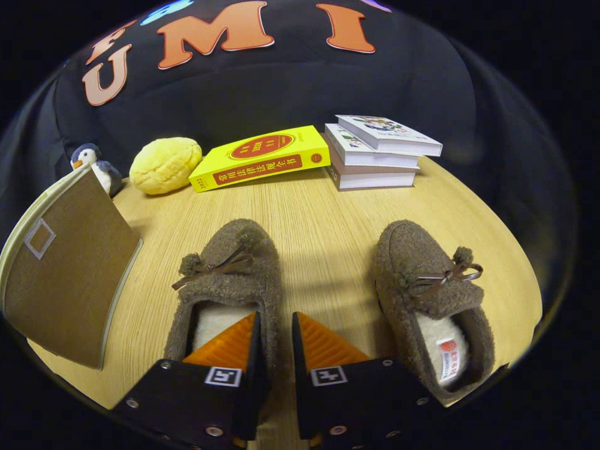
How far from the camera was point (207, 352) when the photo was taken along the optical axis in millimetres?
78

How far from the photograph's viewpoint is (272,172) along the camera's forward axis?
1.141 feet

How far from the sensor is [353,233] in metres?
0.26

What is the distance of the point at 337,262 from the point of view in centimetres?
22.4

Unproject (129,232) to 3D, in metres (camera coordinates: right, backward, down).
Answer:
(-0.248, -0.225, 0.009)

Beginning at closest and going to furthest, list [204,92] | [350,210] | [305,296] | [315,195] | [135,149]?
[305,296], [350,210], [315,195], [204,92], [135,149]

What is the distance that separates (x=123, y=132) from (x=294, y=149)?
675mm

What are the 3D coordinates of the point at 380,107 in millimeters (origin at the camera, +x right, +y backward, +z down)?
(270, -514, -430)

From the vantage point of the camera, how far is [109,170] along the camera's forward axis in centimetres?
35.3

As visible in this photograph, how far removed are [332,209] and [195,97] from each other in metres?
0.56

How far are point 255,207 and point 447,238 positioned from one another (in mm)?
300

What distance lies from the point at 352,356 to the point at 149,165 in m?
0.43

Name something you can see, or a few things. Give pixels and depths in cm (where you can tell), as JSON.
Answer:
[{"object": "wooden table", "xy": [322, 212], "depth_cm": 29.9}, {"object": "yellow book", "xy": [259, 159], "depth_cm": 32.6}, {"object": "penguin toy", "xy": [94, 163]}, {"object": "yellow plush", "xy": [165, 165], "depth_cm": 30.9}]

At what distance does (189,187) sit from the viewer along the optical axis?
0.38 m

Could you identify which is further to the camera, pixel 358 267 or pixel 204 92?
pixel 204 92

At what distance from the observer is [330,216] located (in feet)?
0.96

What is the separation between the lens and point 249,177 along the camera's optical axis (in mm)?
351

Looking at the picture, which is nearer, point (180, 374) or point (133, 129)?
point (180, 374)
